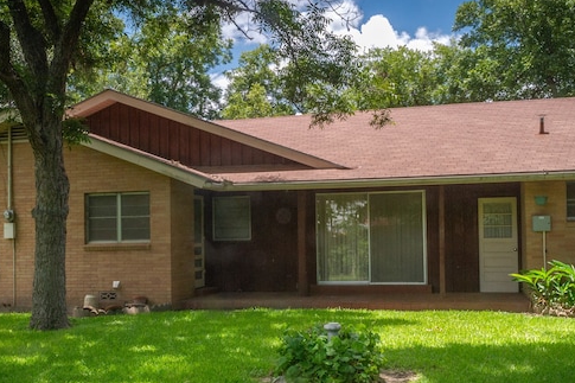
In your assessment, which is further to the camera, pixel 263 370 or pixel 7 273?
pixel 7 273

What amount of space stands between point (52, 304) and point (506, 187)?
8846mm

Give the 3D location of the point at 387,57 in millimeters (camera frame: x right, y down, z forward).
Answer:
(3452, -4652, 22853)

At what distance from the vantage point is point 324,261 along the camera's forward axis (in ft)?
44.9

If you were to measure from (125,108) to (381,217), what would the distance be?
615cm

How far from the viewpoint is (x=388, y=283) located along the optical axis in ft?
43.8

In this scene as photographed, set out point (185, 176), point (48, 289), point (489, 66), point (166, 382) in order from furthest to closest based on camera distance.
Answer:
point (489, 66) → point (185, 176) → point (48, 289) → point (166, 382)

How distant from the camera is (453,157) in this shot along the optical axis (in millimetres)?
12660

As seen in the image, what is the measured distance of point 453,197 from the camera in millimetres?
13364

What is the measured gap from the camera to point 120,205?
1262 centimetres

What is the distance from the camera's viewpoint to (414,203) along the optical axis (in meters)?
13.4

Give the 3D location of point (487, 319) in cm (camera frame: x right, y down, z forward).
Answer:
(298, 191, 975)

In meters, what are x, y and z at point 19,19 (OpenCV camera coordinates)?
(-4.13, -2.65, 9.91)

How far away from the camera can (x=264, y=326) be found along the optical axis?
932 cm

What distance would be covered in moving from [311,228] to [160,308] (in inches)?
144

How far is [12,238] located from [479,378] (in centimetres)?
1021

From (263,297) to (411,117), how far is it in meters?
6.21

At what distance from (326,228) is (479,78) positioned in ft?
44.0

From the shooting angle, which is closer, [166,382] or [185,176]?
[166,382]

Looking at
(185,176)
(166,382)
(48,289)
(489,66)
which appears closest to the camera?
(166,382)

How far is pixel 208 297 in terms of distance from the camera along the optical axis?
42.8 ft

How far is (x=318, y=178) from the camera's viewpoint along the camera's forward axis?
12.1 m

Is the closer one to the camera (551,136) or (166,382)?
(166,382)
